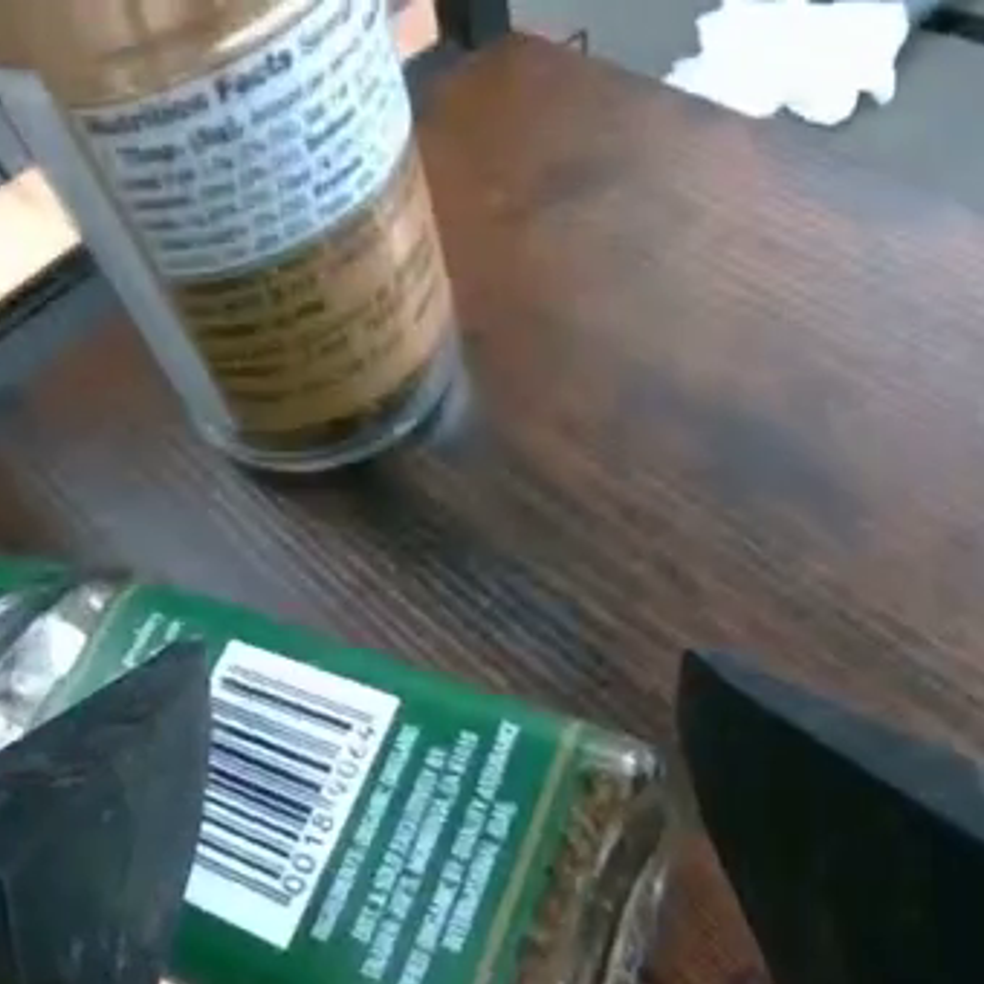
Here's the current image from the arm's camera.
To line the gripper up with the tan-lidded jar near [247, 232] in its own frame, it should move 2.7 centimeters left and 4.8 centimeters up.
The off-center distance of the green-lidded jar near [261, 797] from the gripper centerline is 2.1 centimeters left.
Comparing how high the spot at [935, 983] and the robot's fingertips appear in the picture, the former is lower.
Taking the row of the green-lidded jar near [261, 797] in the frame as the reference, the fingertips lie above it.
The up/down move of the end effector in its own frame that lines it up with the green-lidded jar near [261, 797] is 0.9 centimeters down.
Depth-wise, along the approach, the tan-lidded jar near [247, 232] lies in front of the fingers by 4.2 centimeters.
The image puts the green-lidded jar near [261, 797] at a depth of 10.3 centimeters.
